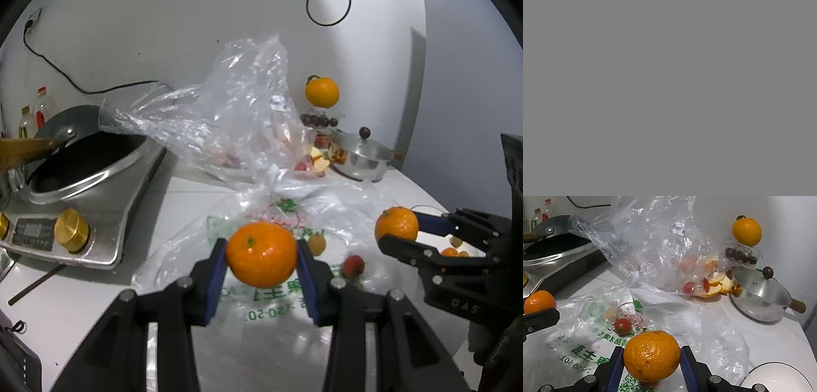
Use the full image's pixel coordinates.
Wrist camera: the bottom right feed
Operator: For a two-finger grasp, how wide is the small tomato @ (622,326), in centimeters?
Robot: roughly 2.8 cm
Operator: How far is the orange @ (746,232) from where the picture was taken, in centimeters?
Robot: Looks like 33.8 cm.
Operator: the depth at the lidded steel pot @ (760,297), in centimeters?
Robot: Its depth is about 24.8 cm.
